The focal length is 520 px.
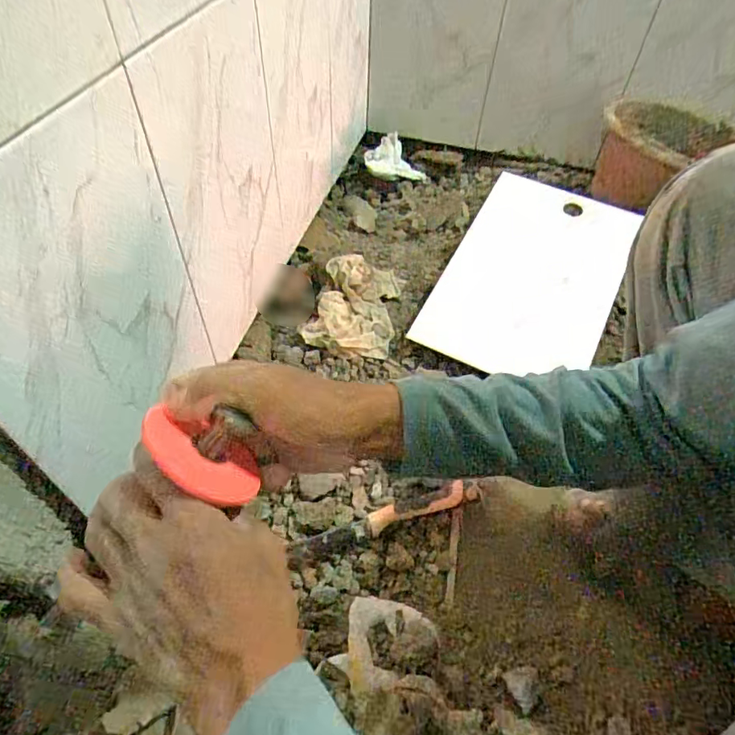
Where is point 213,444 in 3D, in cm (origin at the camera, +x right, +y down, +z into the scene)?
(-8.9, 4.4, 30.1)

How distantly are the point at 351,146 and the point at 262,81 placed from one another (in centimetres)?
61.4

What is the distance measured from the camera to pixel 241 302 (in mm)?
763

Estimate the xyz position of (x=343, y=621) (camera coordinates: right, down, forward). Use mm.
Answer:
(-25, 268, 550)

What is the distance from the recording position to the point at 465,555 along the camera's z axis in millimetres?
607

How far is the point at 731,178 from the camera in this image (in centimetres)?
35.9

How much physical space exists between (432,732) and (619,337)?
0.61 meters

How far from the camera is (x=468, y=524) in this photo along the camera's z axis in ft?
2.02

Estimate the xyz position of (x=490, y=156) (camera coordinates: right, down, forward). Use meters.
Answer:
(0.275, -0.474, 1.170)

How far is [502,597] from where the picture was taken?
591mm

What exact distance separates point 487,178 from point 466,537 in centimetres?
86.6

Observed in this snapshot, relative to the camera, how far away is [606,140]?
102.4 cm

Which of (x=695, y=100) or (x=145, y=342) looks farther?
(x=695, y=100)

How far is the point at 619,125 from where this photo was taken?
0.97 meters

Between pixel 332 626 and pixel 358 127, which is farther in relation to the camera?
pixel 358 127

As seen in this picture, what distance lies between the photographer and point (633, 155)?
1039 mm

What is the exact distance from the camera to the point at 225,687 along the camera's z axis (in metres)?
0.24

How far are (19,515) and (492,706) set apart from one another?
1.545 feet

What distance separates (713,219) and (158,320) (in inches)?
19.45

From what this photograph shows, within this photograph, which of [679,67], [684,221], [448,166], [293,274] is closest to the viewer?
[684,221]

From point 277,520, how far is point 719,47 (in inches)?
44.34

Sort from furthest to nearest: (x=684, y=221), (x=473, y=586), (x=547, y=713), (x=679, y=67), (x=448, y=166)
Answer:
(x=448, y=166), (x=679, y=67), (x=473, y=586), (x=547, y=713), (x=684, y=221)

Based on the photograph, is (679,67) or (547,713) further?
(679,67)
